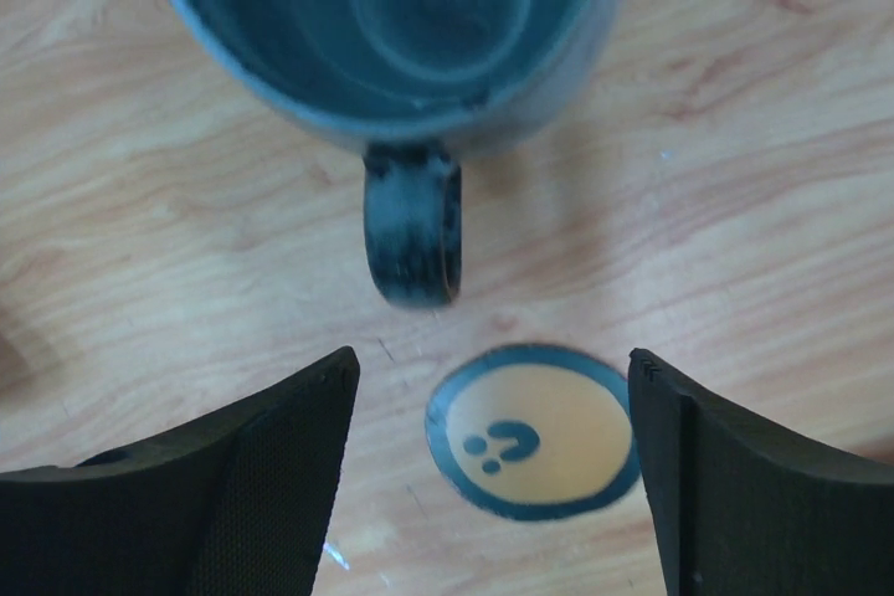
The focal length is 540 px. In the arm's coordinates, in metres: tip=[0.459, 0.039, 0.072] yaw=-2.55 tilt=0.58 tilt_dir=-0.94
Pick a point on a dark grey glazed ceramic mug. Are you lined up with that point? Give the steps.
Dark grey glazed ceramic mug: pixel (422, 81)
Where the gripper would land: (503, 306)
Offset right in the image ≈ -0.025 m
Offset up in the image ≈ 0.078 m
Image right, in the arm's axes = (cos(yaw), sin(yaw)) = (cos(-2.55), sin(-2.55)) = (-0.830, -0.558)
Image up, in the arm's axes = (-sin(yaw), cos(yaw)) = (0.558, -0.830)
Move = offset right · image right + offset up · image up = -0.025 · (-0.830, -0.558) + 0.078 · (0.558, -0.830) = (0.064, -0.051) m
New position = tip + move = (0.459, 0.039) + (0.064, -0.051) = (0.523, -0.012) m
Distance to move = √(0.064² + (-0.051)²) = 0.082 m
Lined up (within 0.02 m)? 0.082 ≥ 0.02, so no
